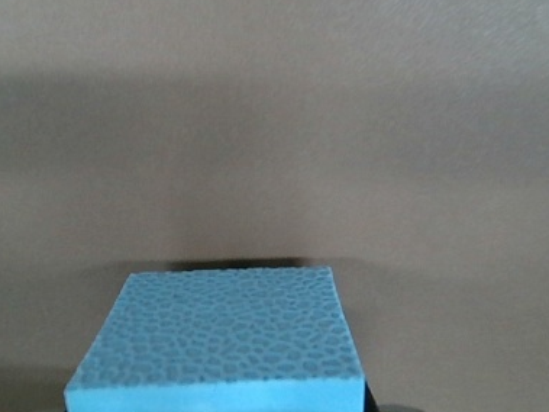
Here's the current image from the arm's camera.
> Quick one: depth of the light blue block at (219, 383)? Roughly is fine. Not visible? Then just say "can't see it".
107 millimetres
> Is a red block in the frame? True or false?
false
